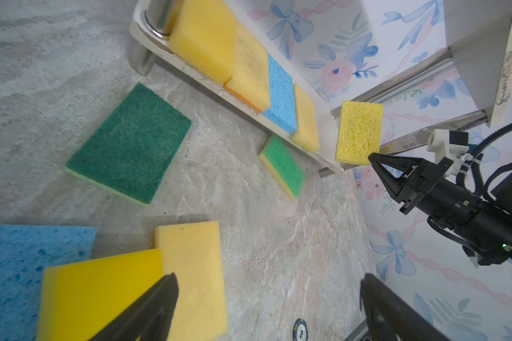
Horizontal and vertical move so the jaws point at the green sponge at (124, 158) (cm)? Leave out the unit. Count right and down as positive.

[-14.0, -1.7]

What left-right shift would put the TCP in line with the pale yellow sponge at (359, 139) (cm)? Leave out the unit. Use signs: + is right.

+18.0

Determine whether the bright yellow sponge at (306, 136) is within 14 centimetres of the end-effector fingertips. (Y/N)

N

Give the vertical distance between the gripper's pointing direction and the blue sponge at (281, 112) in the hand-mounted camera view. Use cm. Leave out the unit. Use signs: + is down.

-3.2

To center the gripper on the blue sponge at (281, 112), go left or right?

right

